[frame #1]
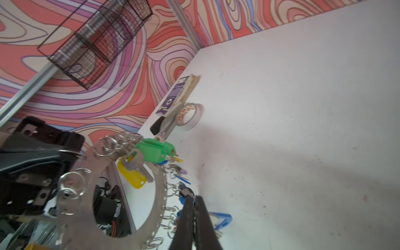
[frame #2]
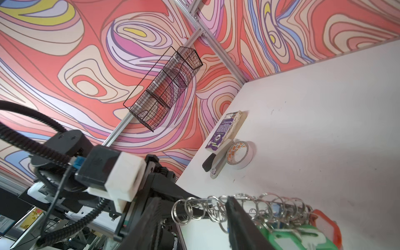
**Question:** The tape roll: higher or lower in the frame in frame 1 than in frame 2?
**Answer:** higher

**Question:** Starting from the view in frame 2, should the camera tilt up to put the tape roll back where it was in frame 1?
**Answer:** no

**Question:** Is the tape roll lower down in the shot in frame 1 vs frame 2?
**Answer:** no

